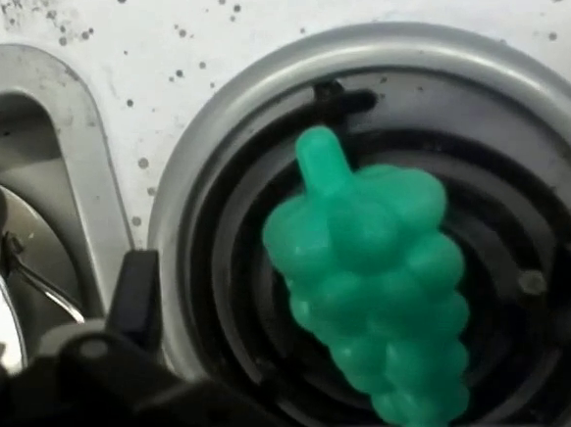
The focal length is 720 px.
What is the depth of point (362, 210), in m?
0.172
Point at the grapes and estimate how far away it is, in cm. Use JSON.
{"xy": [375, 281], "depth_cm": 17.4}
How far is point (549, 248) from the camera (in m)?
0.182
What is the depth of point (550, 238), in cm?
18.2
